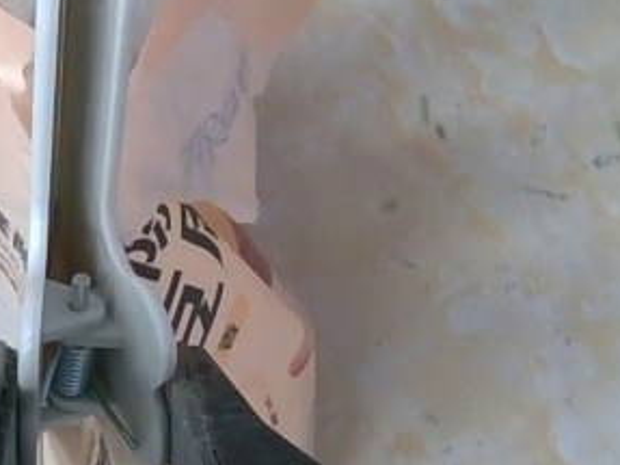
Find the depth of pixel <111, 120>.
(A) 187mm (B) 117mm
B
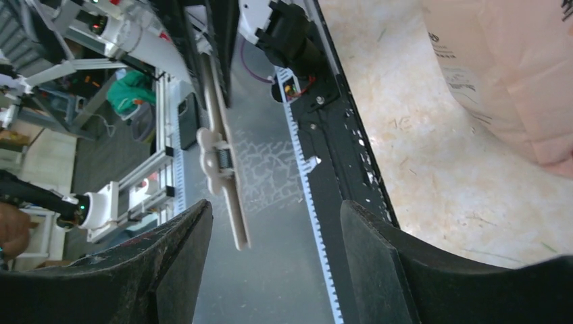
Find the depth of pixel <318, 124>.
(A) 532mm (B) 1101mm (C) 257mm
A
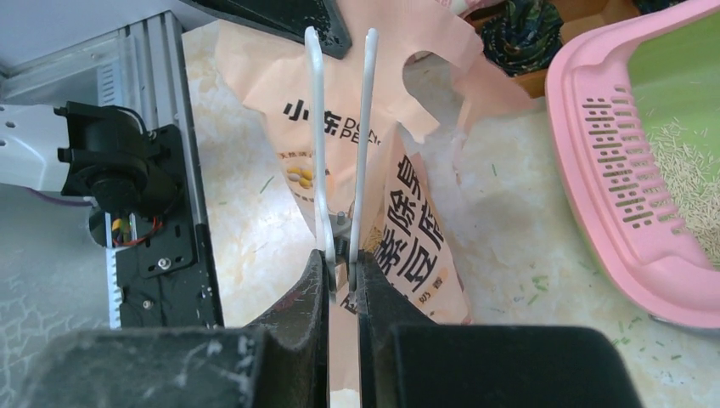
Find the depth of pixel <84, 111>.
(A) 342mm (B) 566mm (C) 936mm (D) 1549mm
A
